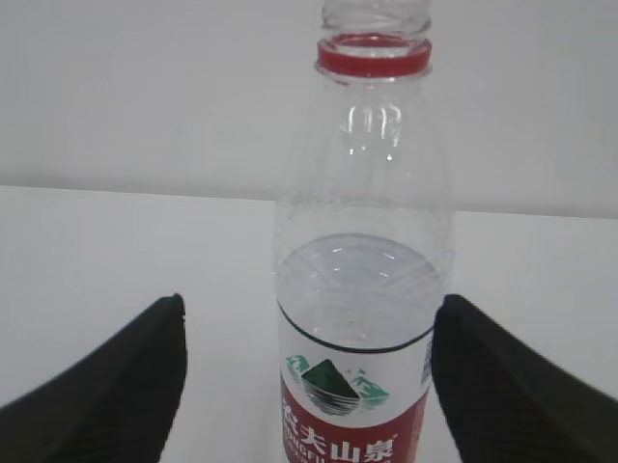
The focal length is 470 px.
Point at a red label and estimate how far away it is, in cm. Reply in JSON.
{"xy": [352, 439], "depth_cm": 17.4}
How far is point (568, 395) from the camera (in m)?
0.073
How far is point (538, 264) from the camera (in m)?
0.374
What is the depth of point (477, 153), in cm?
42.0
